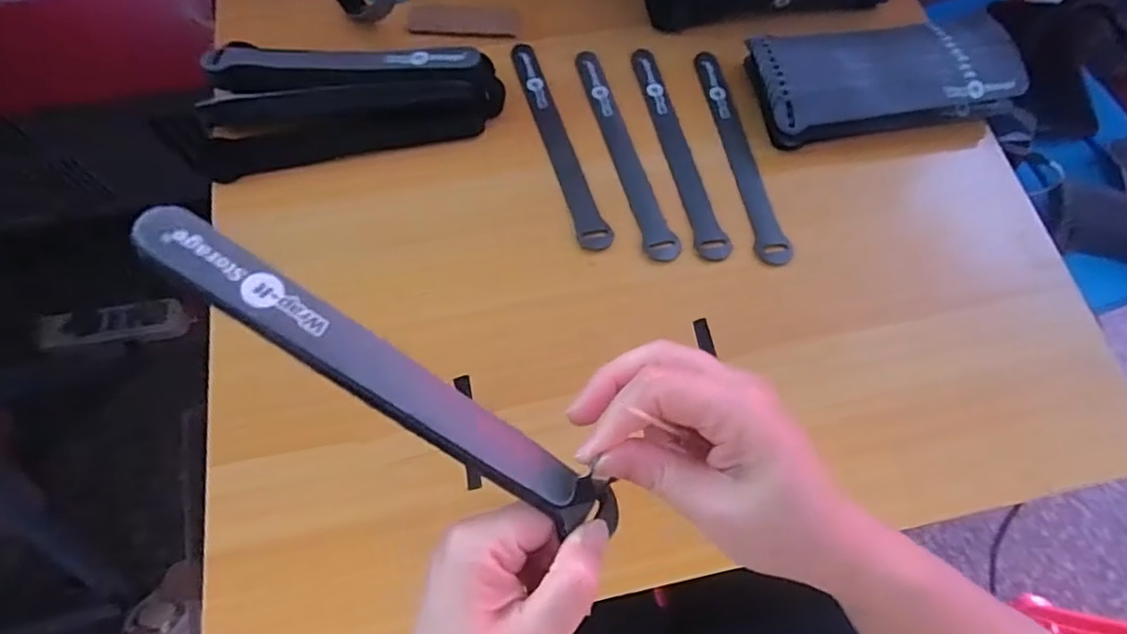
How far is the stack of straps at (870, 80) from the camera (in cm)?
49.1
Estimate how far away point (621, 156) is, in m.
0.475
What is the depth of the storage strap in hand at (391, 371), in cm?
23.1
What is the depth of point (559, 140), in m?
0.477
